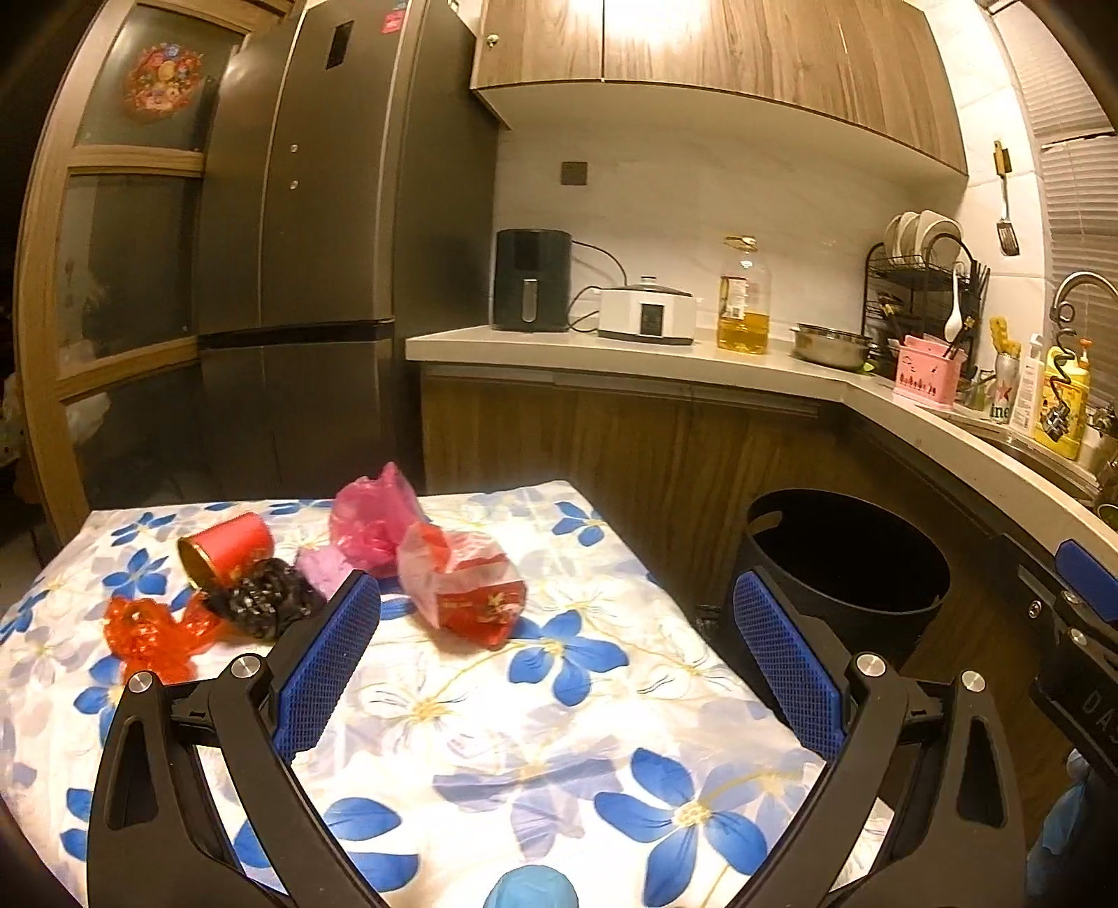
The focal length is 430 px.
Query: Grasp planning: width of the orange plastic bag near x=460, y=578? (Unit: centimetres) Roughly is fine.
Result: ~10 cm
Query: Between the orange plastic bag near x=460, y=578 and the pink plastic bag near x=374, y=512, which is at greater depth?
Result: the pink plastic bag
